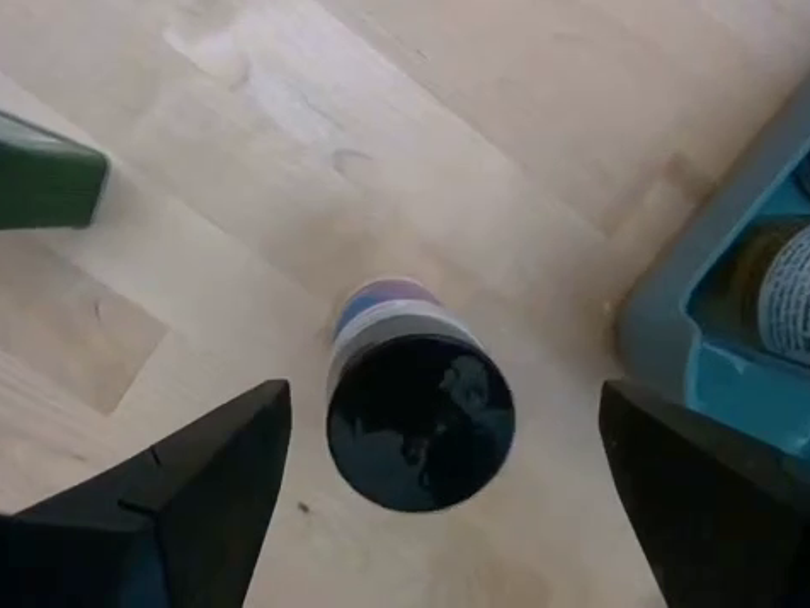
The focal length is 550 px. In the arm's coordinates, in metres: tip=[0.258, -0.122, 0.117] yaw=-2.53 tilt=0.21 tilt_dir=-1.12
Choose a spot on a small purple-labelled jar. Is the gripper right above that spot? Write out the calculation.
Small purple-labelled jar: at (416, 404)
Spot straight below the gripper: (441, 383)
Error right in the picture ~ -0.006 m
Error up in the picture ~ -0.005 m
Picture right, in the arm's axes = (cos(yaw), sin(yaw)) = (cos(-2.53), sin(-2.53)) = (-0.819, -0.574)
Picture up, in the arm's axes = (-sin(yaw), cos(yaw)) = (0.574, -0.819)
Move = error right * picture right + error up * picture up = -0.006 * (-0.819, -0.574) + (-0.005) * (0.574, -0.819) = (0.002, 0.008) m
Target = tip + move = (0.258, -0.122) + (0.002, 0.008) = (0.260, -0.114) m
Distance to move = sqrt(0.002**2 + 0.008**2) = 0.008 m
Lined up (within 0.02 m)? 0.008 < 0.02, so yes
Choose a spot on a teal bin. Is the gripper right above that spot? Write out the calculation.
Teal bin: at (666, 329)
Spot straight below the gripper: (441, 383)
Error right in the picture ~ 0.087 m
Error up in the picture ~ -0.002 m
Picture right, in the arm's axes = (cos(yaw), sin(yaw)) = (cos(-2.53), sin(-2.53)) = (-0.819, -0.574)
Picture up, in the arm's axes = (-sin(yaw), cos(yaw)) = (0.574, -0.819)
Move = error right * picture right + error up * picture up = 0.087 * (-0.819, -0.574) + (-0.002) * (0.574, -0.819) = (-0.072, -0.048) m
Target = tip + move = (0.258, -0.122) + (-0.072, -0.048) = (0.186, -0.170) m
Distance to move = sqrt((-0.072)**2 + (-0.048)**2) = 0.087 m
Lined up (within 0.02 m)? 0.087 >= 0.02, so no
